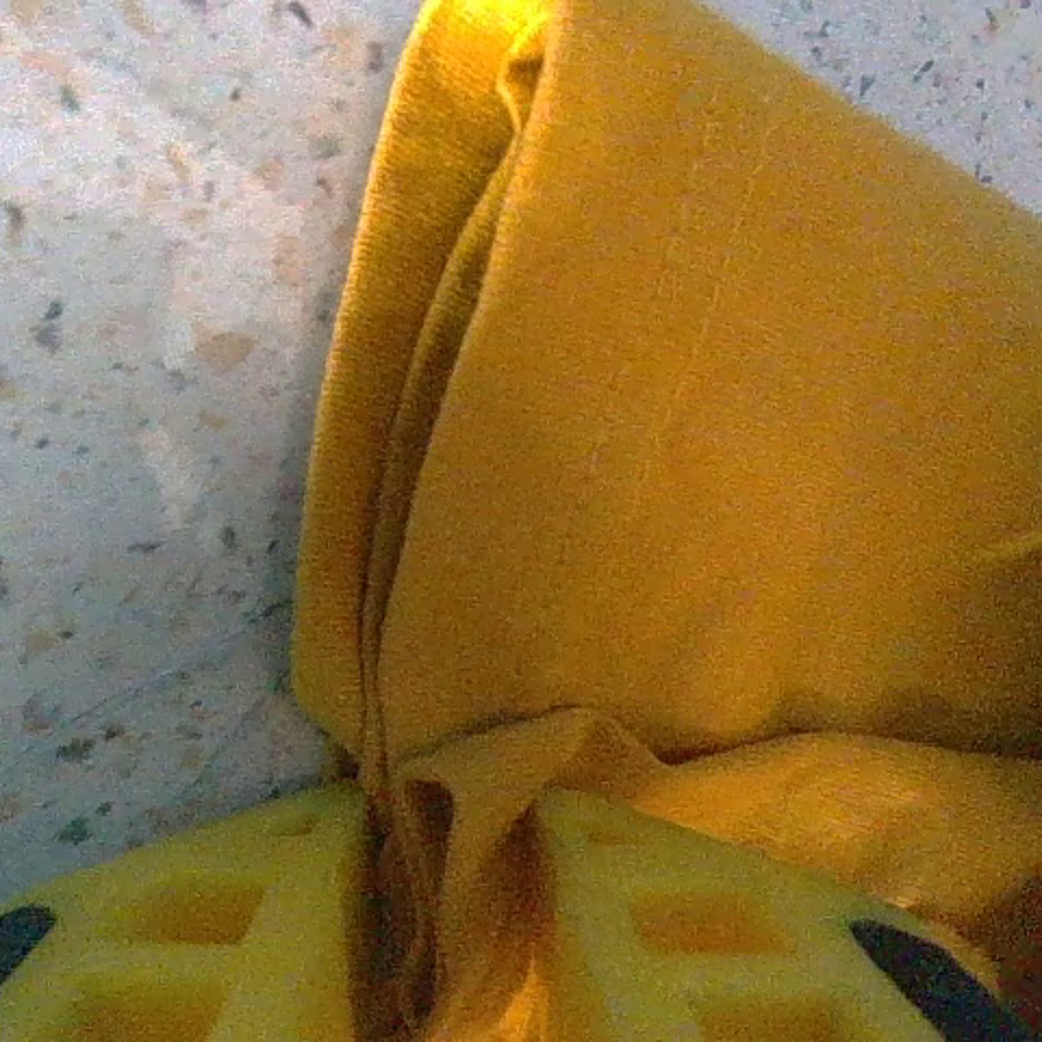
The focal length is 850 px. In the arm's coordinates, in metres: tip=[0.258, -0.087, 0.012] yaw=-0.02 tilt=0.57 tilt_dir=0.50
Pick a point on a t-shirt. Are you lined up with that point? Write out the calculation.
T-shirt: at (719, 435)
Spot straight below the gripper: (447, 830)
Gap right in the picture ≈ 0.022 m
Gap up in the picture ≈ 0.044 m
Picture right, in the arm's axes = (cos(yaw), sin(yaw)) = (cos(-0.02), sin(-0.02)) = (1.000, -0.020)
Picture up, in the arm's axes = (-sin(yaw), cos(yaw)) = (0.020, 1.000)
Move = gap right × picture right + gap up × picture up = 0.022 × (1.000, -0.020) + 0.044 × (0.020, 1.000) = (0.023, 0.044) m
New position = tip + move = (0.258, -0.087) + (0.023, 0.044) = (0.281, -0.043) m
Length of the move = √(0.023² + 0.044²) = 0.050 m
Lined up (within 0.02 m)? 0.050 ≥ 0.02, so no
